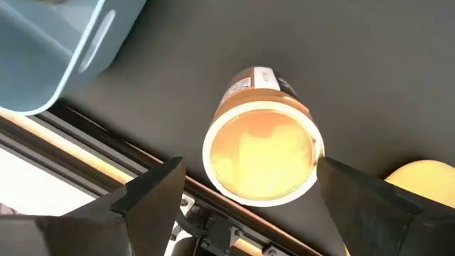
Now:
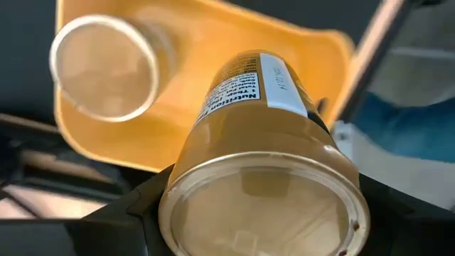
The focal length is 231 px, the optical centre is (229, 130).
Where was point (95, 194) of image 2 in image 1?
out of view
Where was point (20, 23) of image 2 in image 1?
hidden
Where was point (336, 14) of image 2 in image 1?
out of view
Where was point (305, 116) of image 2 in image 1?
on the gripper
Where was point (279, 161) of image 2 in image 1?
moved
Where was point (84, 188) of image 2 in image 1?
out of view
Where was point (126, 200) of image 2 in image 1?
on the gripper
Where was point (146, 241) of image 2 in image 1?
on the gripper
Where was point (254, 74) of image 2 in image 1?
on the gripper
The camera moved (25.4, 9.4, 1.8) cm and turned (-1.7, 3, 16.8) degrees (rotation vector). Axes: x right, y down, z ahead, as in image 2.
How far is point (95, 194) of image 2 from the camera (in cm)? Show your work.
Match in image 1: out of view, so can't triangulate
Estimated depth ≈ 30.0 cm
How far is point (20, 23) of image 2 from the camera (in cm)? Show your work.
Match in image 1: hidden, so can't triangulate
Estimated depth ≈ 22.1 cm
